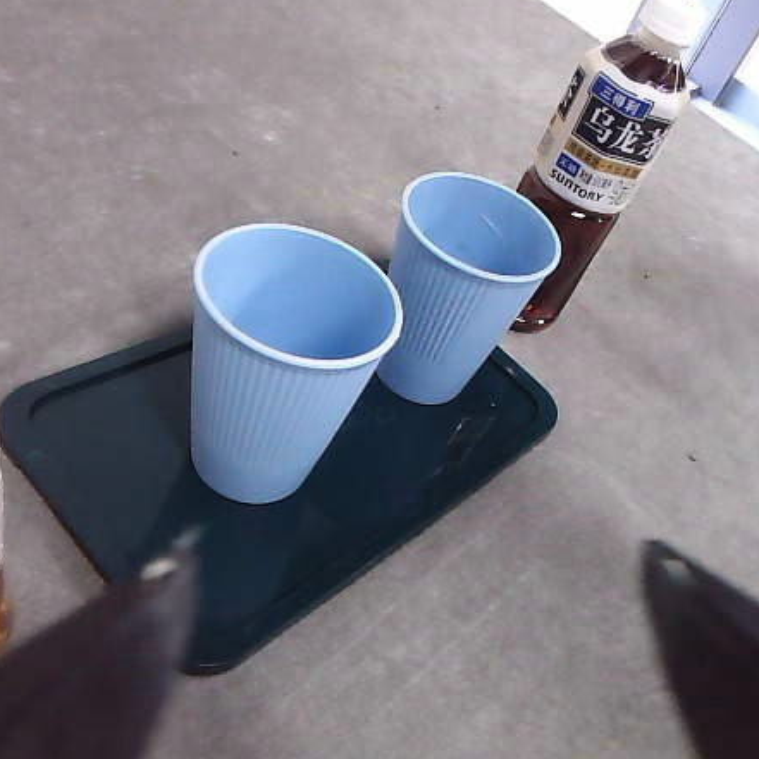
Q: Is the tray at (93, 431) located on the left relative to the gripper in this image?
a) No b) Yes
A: b) Yes
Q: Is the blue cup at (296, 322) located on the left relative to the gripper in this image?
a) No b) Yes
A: b) Yes
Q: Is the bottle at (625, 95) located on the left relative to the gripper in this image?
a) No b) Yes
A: a) No
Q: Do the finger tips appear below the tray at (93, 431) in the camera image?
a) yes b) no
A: a) yes
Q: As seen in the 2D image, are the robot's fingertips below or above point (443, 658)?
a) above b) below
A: a) above
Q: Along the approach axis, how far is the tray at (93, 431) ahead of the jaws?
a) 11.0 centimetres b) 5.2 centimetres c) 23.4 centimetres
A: c) 23.4 centimetres
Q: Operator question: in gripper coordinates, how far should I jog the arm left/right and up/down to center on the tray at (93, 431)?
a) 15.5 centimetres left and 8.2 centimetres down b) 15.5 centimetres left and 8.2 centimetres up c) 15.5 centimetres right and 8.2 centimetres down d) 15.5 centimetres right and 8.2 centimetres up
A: a) 15.5 centimetres left and 8.2 centimetres down
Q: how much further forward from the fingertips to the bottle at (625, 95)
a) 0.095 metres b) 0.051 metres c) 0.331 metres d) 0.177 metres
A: c) 0.331 metres
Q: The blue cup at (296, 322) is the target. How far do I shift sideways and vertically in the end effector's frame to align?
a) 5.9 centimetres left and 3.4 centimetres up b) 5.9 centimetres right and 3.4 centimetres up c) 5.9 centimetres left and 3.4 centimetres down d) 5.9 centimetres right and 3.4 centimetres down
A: c) 5.9 centimetres left and 3.4 centimetres down
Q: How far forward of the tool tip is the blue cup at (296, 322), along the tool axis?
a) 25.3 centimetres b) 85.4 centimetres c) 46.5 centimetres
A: a) 25.3 centimetres
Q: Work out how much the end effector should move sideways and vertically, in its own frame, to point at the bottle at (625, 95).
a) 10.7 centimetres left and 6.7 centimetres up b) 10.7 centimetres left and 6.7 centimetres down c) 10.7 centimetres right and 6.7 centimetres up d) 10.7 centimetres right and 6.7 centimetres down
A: c) 10.7 centimetres right and 6.7 centimetres up
